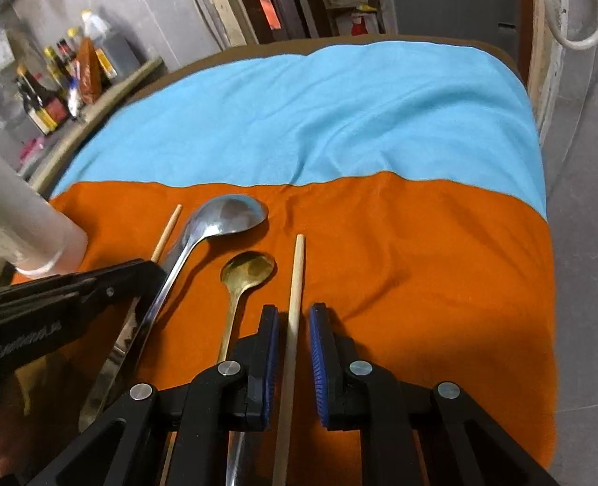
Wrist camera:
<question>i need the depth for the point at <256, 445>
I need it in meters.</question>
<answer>0.095 meters</answer>
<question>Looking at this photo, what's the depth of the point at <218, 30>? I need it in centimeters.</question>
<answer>51.8 centimeters</answer>
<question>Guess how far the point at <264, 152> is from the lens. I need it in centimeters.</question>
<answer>18.7 centimeters</answer>
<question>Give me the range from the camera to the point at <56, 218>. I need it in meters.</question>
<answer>0.176 meters</answer>
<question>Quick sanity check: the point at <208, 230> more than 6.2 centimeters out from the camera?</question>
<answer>yes</answer>
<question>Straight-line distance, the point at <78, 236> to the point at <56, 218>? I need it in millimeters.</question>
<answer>27 millimeters</answer>
